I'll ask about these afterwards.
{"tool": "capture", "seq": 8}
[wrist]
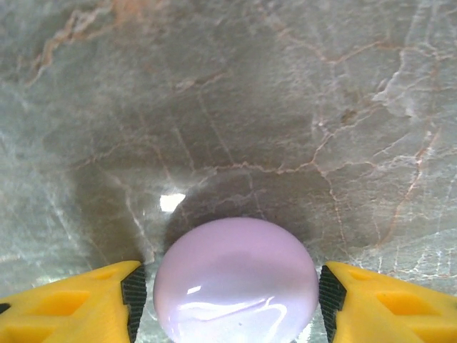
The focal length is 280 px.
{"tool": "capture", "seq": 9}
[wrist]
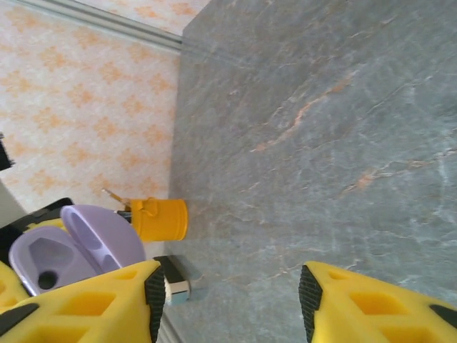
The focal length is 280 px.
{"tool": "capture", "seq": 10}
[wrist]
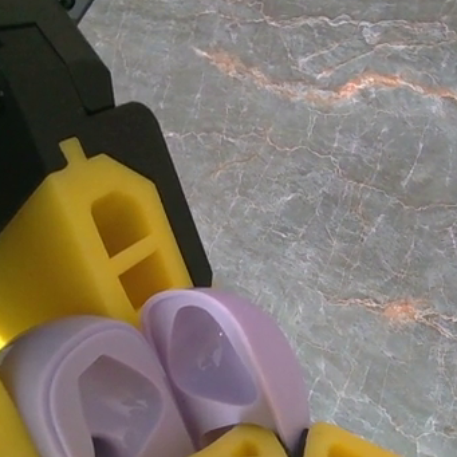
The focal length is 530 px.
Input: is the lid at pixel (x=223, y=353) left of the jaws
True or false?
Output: True
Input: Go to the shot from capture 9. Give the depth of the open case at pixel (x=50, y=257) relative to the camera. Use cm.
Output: Measured from the camera, the open case at pixel (x=50, y=257) is 11.3 cm away.
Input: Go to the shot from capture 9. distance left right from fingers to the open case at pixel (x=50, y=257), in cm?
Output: The off-center distance of the open case at pixel (x=50, y=257) from the gripper centerline is 7.4 cm to the left.
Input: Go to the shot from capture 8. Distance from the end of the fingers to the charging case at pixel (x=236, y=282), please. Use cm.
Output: Distance from the fingertips to the charging case at pixel (x=236, y=282): 2.3 cm.
